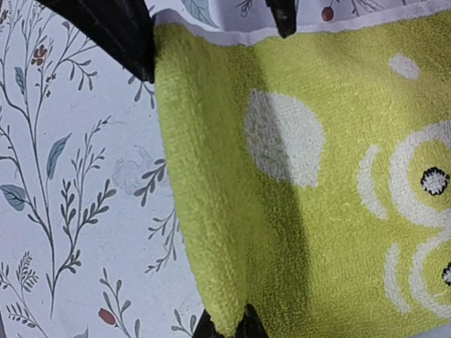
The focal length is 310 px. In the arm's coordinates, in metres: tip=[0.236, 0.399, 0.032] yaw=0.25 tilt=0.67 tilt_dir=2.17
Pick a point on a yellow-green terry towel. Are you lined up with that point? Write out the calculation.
Yellow-green terry towel: pixel (342, 161)
Where the gripper would land, going straight down: (229, 316)
Gap right in the picture ≈ 0.040 m
Gap up in the picture ≈ 0.052 m
Picture right, in the arm's axes = (cos(yaw), sin(yaw)) = (cos(0.25), sin(0.25)) = (0.969, 0.247)
Picture up, in the arm's axes = (-sin(yaw), cos(yaw)) = (-0.247, 0.969)
Move = gap right · picture right + gap up · picture up = 0.040 · (0.969, 0.247) + 0.052 · (-0.247, 0.969) = (0.026, 0.060) m
New position = tip + move = (0.236, 0.399) + (0.026, 0.060) = (0.262, 0.459) m
Distance to move = √(0.026² + 0.060²) = 0.065 m
Lined up (within 0.02 m)? 0.065 ≥ 0.02, so no
